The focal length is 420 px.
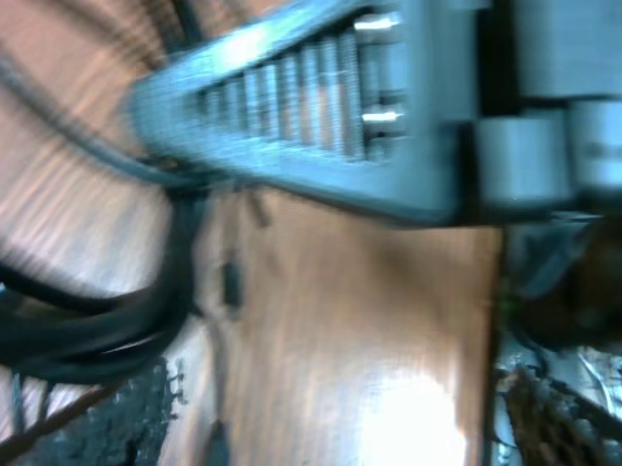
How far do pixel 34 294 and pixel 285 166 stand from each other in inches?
10.01

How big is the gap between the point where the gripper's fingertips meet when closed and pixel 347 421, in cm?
21.5

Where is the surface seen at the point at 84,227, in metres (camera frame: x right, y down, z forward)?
(-0.155, -0.004, 0.302)

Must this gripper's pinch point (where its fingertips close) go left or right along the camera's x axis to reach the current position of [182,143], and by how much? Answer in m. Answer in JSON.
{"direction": "left", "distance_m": 0.037}

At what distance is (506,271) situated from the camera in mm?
329

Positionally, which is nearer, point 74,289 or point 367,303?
point 74,289

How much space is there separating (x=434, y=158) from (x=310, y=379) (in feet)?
0.77

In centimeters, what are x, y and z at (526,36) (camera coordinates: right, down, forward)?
(3.8, -3.5, 7.2)

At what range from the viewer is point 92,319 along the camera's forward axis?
28.1cm

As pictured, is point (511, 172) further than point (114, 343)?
No

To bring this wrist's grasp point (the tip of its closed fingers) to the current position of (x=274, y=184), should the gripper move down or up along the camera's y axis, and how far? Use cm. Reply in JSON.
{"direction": "up", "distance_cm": 4.5}

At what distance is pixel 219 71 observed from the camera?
102mm

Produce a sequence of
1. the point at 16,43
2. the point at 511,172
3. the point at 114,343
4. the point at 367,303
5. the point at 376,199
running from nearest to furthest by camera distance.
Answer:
the point at 511,172, the point at 376,199, the point at 114,343, the point at 367,303, the point at 16,43

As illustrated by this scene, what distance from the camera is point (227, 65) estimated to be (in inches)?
4.02

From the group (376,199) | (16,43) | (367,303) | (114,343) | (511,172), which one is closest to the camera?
(511,172)

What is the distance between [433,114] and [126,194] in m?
0.28

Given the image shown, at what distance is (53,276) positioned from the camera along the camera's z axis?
287 millimetres

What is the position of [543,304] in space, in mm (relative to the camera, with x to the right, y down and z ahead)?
(153, 47, 264)

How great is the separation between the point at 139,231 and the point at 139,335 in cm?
7.3

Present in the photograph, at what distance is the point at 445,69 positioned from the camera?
0.09 meters

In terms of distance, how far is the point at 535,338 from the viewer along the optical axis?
0.28 m

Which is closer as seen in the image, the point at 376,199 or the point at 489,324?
the point at 376,199

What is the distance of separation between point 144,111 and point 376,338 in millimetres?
249

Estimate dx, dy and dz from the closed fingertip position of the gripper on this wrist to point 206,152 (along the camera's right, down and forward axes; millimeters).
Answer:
(-31, -53, 8)

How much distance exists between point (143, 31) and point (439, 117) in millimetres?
360

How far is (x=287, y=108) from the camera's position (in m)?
0.10

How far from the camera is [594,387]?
0.30 meters
